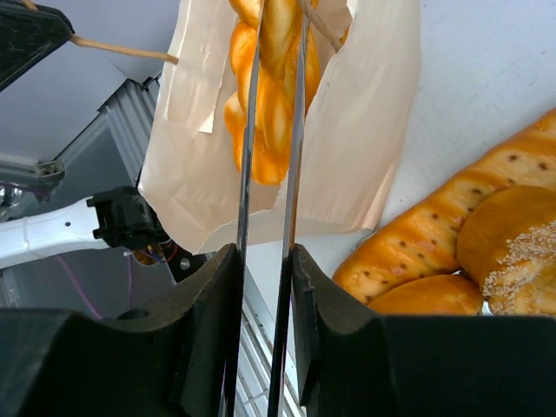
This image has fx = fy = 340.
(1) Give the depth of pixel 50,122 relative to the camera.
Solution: 66.5 cm.
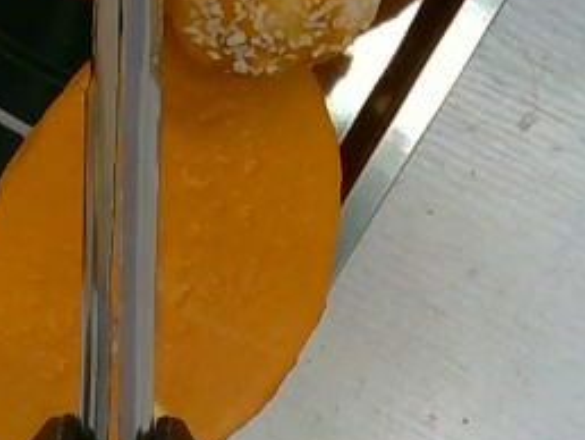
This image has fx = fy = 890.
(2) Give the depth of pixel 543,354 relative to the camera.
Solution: 30.0 cm.
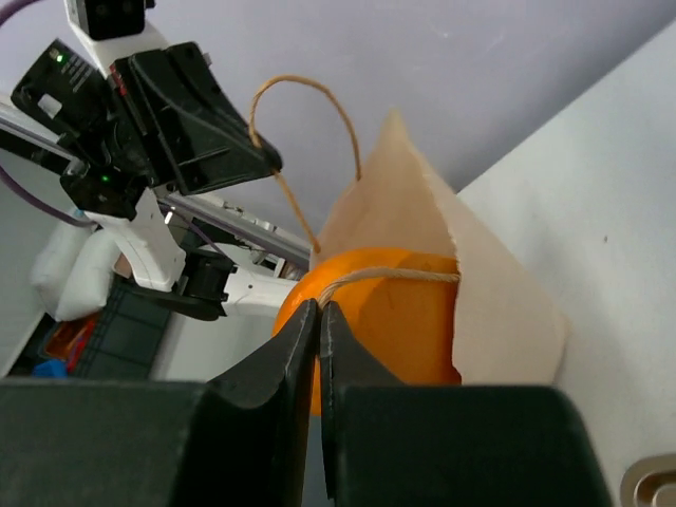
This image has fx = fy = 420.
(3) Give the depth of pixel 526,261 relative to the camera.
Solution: 56.1 cm.
